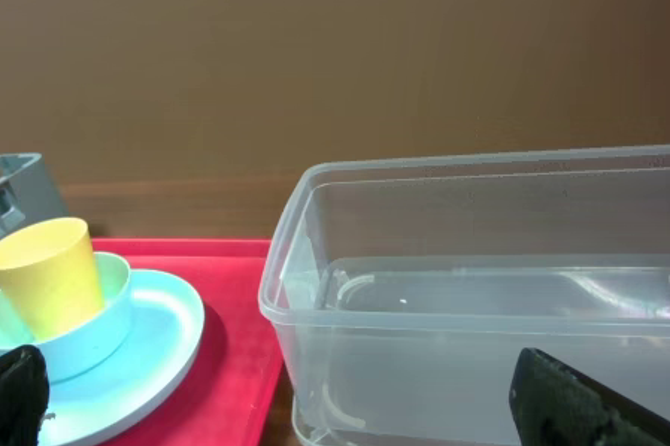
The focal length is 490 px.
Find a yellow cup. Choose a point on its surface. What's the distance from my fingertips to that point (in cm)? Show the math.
Where the fingertips would meet: pixel (278, 369), depth ≈ 9.5 cm
Yellow cup: pixel (39, 261), depth ≈ 33.3 cm
Ahead = object depth - fingertip depth = 33.3 - 9.5 = 23.8 cm
Right of the fingertips ≈ -16.6 cm
Down from the fingertips ≈ 1.3 cm
Total distance = √(ahead² + right² + down²) = √(23.8² + (-16.6)² + 1.3²) = 29.0 cm
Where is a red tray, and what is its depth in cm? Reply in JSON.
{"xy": [205, 424], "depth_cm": 30.2}
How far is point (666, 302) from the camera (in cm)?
32.7
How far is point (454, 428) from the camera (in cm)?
26.0
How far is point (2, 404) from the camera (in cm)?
8.0
